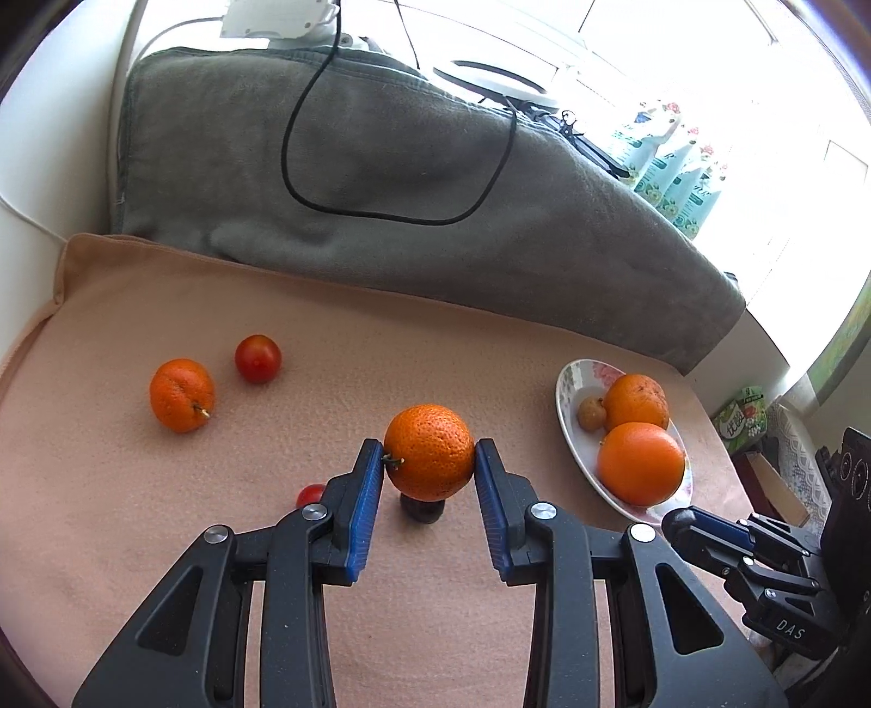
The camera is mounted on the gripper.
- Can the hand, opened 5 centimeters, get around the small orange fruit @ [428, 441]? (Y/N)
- Y
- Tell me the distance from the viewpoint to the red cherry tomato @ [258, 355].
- 18.4 centimeters or so.
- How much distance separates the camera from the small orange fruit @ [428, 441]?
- It's about 10.9 centimeters away.
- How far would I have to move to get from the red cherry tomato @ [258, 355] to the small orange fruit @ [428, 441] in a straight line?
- It comes to 13.1 centimeters.
